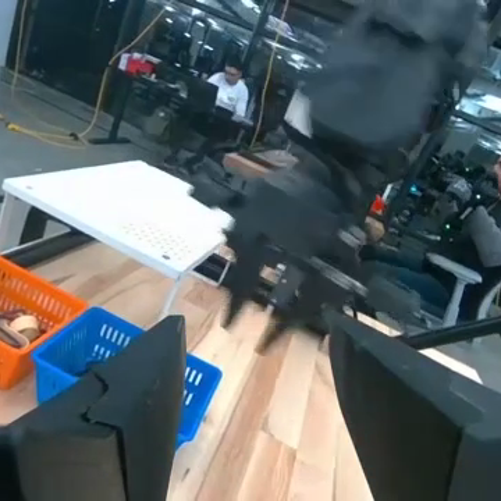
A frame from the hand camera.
Input: To avoid the blue basket at (100, 333), does the gripper go right or left?
(a) left
(b) right
Output: b
Input: Would the fingertips stop short of being level with the blue basket at (100, 333) if the gripper moved 20cm the way it points?
(a) No
(b) Yes
Output: b
